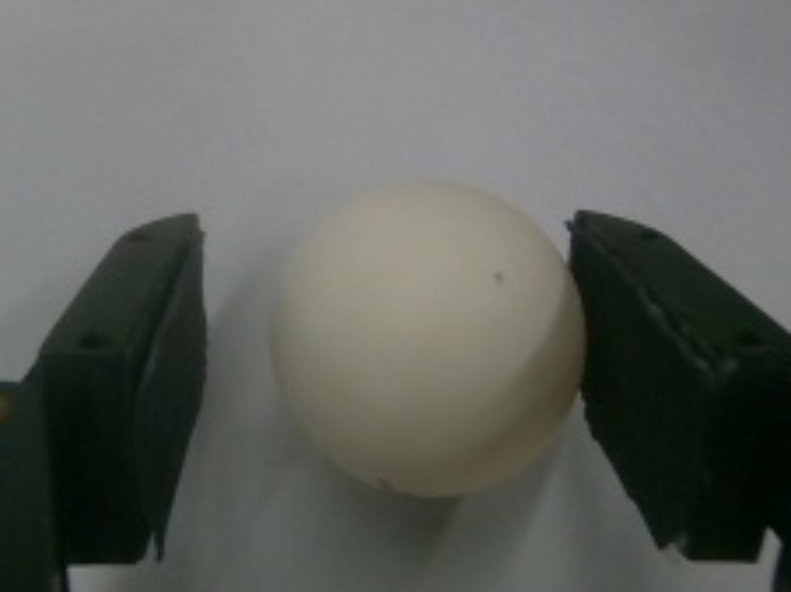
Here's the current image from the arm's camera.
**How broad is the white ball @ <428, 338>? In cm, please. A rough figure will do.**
~3 centimetres

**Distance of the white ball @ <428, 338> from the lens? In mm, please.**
~85 millimetres

